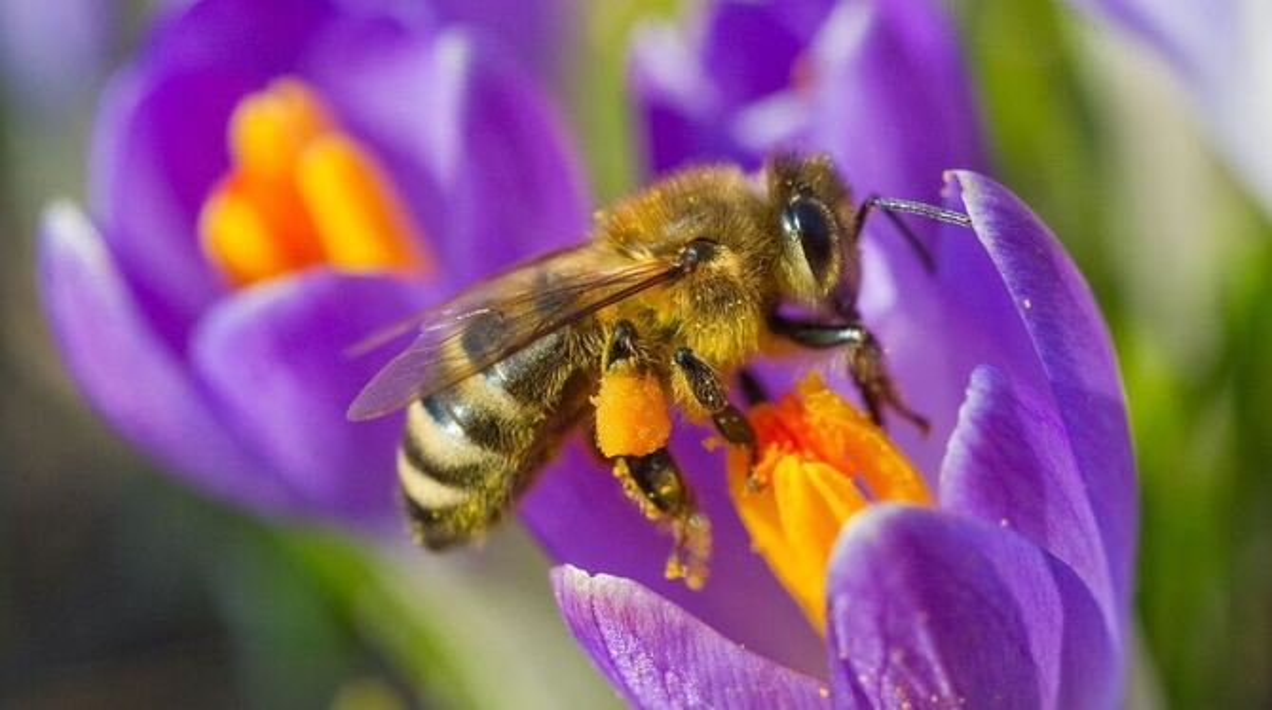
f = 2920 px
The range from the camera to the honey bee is 0.07 m.
